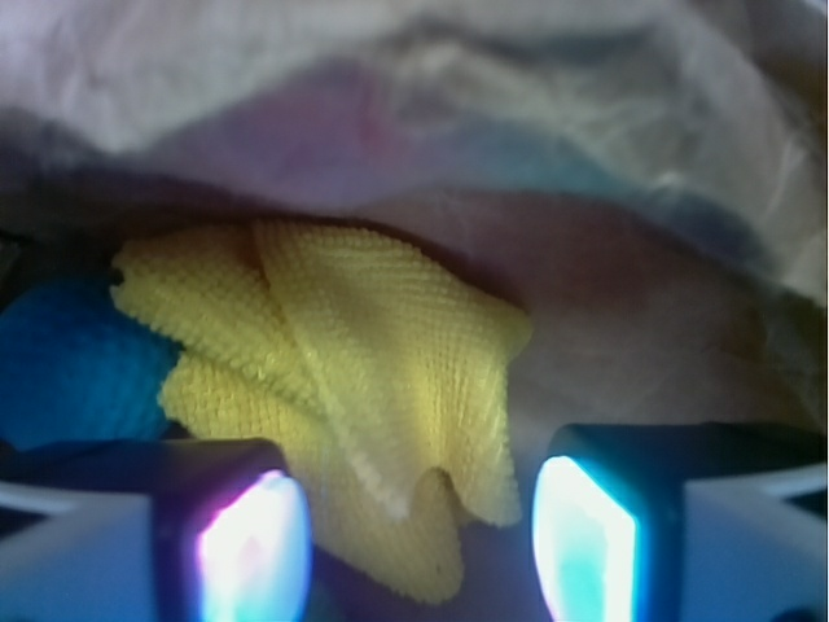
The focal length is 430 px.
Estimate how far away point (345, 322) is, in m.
0.07
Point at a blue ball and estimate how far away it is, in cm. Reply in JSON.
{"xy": [84, 369], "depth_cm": 7.7}
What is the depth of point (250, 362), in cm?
7.0
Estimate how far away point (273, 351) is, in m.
0.07
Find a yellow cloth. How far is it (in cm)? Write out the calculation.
Pixel: (334, 344)
Edge pixels: (123, 250), (515, 486)
Apparent size = √((515 - 123)² + (486 - 250)²) = 458 px
Actual size ≈ 7.9 cm
Depth = focal length · actual size / apparent size = 430 · 7.9 / 458 = 7.4 cm
